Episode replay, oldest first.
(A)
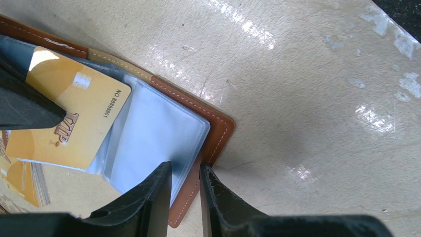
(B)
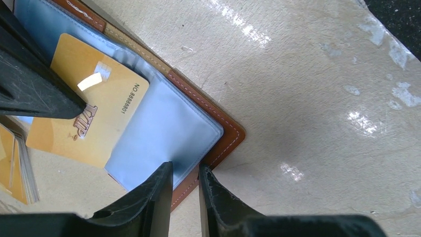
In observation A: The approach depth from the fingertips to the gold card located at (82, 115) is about 0.026 m.
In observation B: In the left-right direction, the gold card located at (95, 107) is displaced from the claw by 0.057 m to the left.
